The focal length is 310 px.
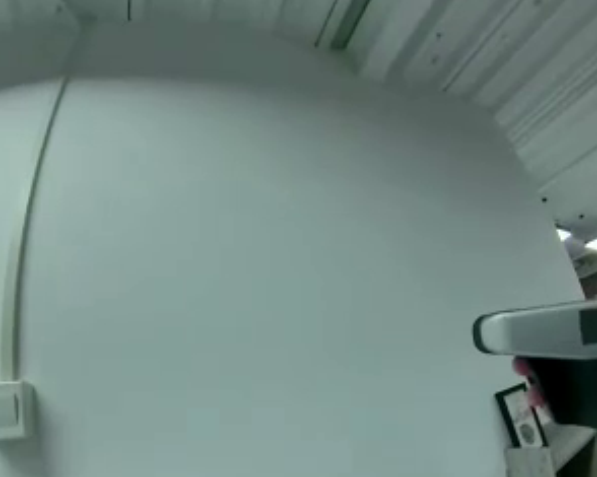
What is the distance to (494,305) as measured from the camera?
2.726 ft

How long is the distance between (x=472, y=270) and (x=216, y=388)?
80.4 cm

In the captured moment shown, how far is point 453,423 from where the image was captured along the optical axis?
1.869 ft

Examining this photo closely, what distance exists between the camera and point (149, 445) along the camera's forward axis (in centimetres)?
38.3

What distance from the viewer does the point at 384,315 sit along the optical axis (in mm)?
663

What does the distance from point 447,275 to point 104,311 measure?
830 millimetres

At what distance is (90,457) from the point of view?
34.4 cm

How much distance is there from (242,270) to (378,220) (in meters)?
0.40

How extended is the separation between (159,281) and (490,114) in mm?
2053

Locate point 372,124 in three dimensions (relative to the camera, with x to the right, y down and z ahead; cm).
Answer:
(24.8, -40.1, 108.3)

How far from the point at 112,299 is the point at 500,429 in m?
0.96

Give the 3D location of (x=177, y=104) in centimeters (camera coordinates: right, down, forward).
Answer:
(-31.7, -37.1, 82.6)

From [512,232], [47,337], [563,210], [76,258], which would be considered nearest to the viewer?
[47,337]

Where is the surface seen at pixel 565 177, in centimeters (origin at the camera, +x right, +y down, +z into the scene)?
(245.5, -75.5, 243.9)

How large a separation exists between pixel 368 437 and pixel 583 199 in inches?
156.75

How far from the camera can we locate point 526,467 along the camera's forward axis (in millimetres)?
495

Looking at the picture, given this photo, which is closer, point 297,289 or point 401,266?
point 297,289

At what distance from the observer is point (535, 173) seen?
233.3 centimetres

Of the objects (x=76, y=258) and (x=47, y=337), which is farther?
(x=76, y=258)

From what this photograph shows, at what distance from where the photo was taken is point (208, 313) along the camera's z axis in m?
0.54

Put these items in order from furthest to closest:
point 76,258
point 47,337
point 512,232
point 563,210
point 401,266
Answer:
point 563,210, point 512,232, point 401,266, point 76,258, point 47,337

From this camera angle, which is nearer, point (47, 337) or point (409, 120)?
point (47, 337)

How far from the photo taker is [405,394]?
1.874 ft
